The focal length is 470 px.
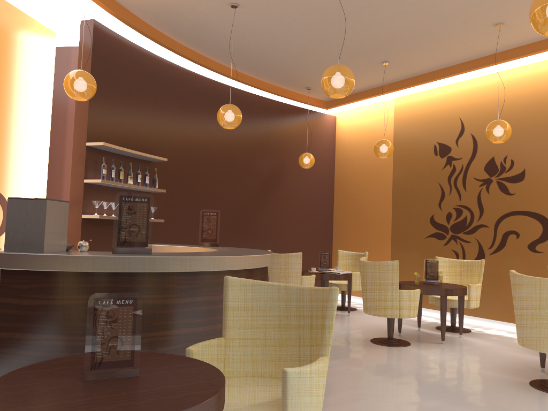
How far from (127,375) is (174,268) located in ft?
3.99

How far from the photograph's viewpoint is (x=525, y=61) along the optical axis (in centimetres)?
685

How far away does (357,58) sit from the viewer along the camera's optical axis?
23.8 ft

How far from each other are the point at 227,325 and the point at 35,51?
16.1ft

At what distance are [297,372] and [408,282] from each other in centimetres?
469

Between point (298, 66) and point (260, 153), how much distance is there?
1778mm

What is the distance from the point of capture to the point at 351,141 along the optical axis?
31.7ft

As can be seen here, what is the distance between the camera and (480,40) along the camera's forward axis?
646cm

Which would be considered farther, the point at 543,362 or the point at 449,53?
the point at 449,53

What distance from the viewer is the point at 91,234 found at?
5800mm

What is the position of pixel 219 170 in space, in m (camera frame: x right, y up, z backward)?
(-0.92, 0.58, -8.02)

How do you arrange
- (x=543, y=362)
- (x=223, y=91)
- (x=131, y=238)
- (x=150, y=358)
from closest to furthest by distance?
(x=150, y=358) < (x=131, y=238) < (x=543, y=362) < (x=223, y=91)

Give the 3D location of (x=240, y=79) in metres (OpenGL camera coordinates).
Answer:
(-0.57, 2.15, -8.11)

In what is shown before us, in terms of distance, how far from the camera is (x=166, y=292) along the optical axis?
309 centimetres

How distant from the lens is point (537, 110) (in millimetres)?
6802

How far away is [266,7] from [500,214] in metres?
4.53

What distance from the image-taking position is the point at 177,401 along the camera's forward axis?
1.65m

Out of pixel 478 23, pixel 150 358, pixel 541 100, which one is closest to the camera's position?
pixel 150 358

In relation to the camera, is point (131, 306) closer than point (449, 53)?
Yes

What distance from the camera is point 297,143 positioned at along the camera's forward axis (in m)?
9.37

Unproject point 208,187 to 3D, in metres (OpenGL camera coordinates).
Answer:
(-1.08, 0.30, -7.82)

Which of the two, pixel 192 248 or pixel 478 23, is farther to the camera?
pixel 478 23

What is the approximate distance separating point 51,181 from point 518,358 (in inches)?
247
